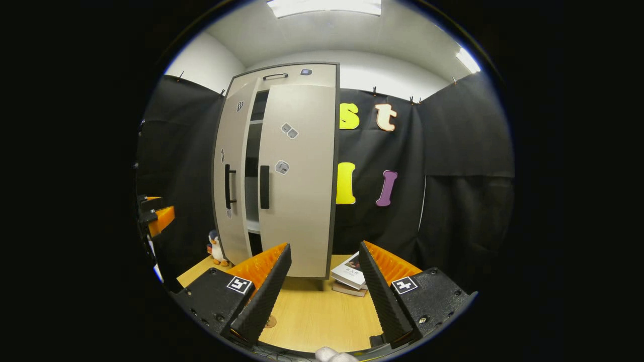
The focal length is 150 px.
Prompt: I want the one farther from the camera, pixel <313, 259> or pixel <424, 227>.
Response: Pixel <424, 227>.

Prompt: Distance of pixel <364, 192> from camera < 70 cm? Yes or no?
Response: No.

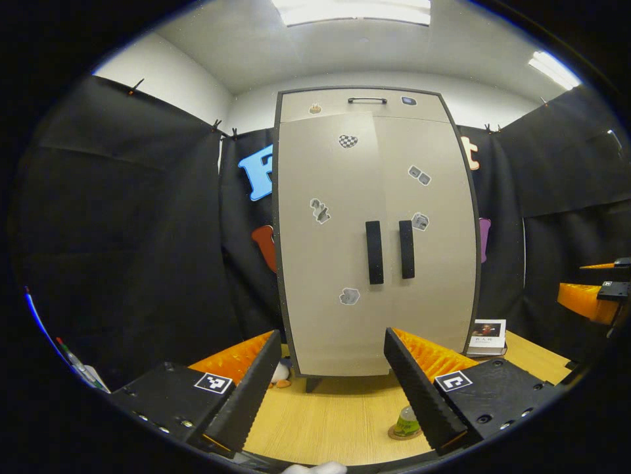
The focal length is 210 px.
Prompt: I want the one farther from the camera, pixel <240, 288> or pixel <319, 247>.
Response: Pixel <240, 288>.

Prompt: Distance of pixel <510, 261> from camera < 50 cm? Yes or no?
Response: No.

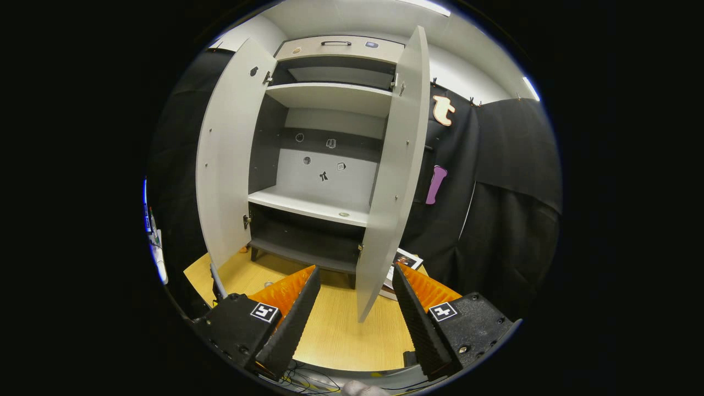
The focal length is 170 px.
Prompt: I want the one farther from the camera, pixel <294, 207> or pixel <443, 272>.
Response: Pixel <443, 272>.

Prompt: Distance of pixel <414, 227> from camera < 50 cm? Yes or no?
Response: No.

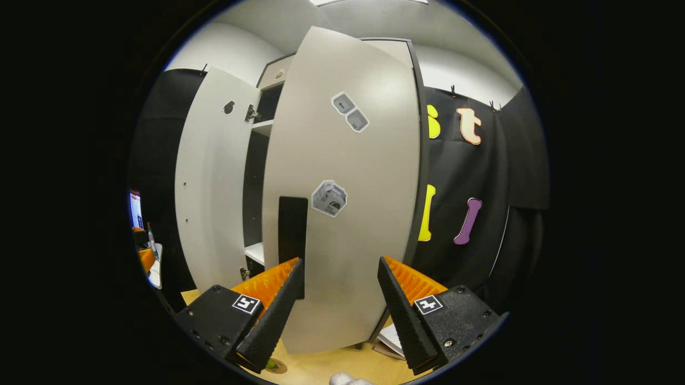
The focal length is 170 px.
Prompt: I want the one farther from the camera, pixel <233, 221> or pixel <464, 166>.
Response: Pixel <464, 166>.

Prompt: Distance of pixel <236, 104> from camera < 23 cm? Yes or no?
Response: No.

